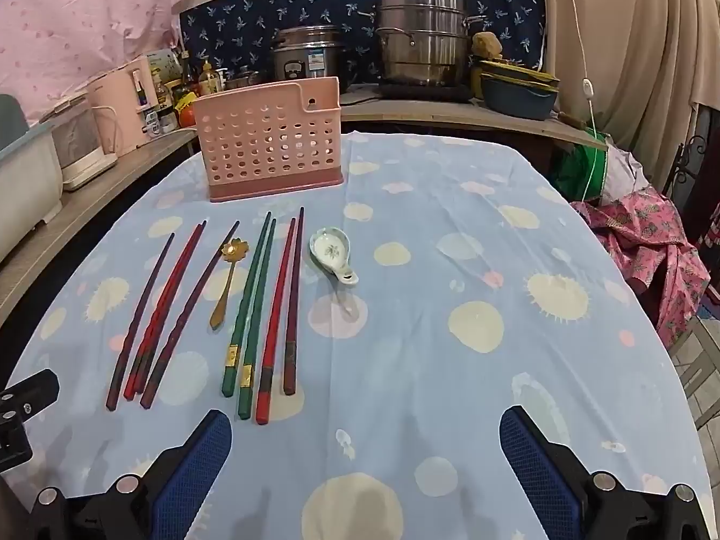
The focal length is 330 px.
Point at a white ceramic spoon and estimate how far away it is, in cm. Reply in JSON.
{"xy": [335, 257], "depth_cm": 29.9}
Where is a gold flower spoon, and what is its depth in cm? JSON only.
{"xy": [225, 287], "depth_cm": 28.1}
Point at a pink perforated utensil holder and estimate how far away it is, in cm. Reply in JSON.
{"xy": [271, 139], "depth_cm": 35.8}
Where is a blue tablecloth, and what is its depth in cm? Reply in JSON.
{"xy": [472, 368], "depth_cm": 21.6}
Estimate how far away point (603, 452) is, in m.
0.16
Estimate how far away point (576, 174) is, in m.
0.80
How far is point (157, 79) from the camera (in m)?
0.72
